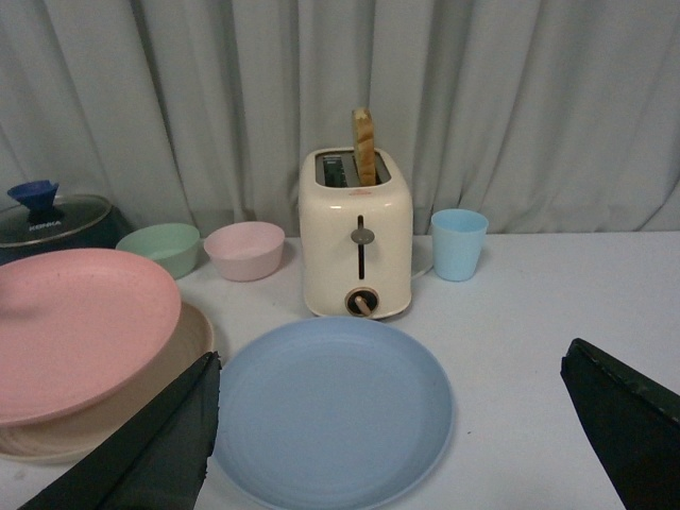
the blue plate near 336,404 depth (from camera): 413 mm.
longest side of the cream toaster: 195 mm.
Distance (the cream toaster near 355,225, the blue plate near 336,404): 182 mm.
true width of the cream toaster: 124 mm.
